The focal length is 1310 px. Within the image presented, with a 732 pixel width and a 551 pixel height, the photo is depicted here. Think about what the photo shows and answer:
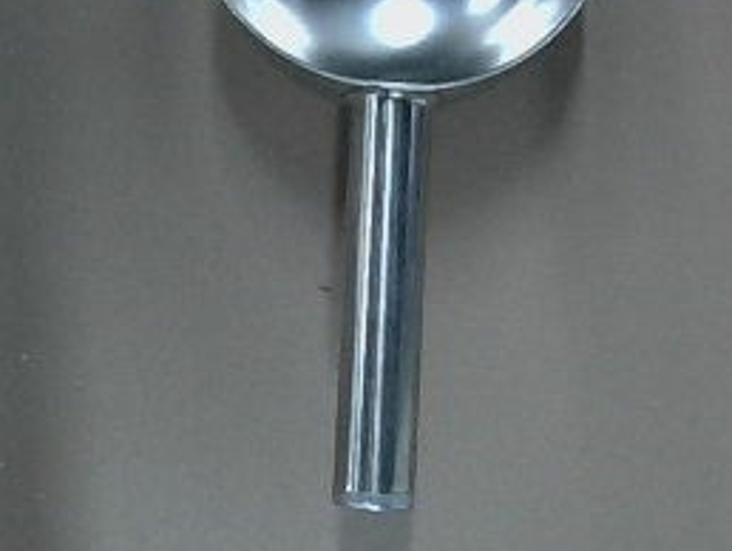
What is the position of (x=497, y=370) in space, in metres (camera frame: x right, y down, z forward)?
(0.035, 0.025, 0.345)

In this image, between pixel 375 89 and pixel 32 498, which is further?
pixel 32 498

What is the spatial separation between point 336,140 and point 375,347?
0.073m

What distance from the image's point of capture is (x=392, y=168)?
0.298m

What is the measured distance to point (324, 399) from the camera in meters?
0.342

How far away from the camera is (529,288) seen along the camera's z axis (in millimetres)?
346

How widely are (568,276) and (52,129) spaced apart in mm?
140

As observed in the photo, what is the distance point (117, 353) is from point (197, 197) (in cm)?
4.6

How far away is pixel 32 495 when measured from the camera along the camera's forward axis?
0.337 m

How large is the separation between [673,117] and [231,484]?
150 mm

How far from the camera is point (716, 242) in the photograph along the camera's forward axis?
0.349 m

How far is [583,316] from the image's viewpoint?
34.7 cm

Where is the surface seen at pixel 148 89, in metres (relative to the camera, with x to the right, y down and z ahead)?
(-0.056, -0.048, 0.339)

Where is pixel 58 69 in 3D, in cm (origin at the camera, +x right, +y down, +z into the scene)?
(-7.9, -5.3, 33.8)

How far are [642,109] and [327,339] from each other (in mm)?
102

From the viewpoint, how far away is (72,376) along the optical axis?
1.109 feet

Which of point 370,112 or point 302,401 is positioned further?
point 302,401

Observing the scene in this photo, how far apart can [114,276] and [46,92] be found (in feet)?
0.166

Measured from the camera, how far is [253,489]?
1.120 ft

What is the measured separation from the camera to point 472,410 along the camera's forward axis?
0.345 m
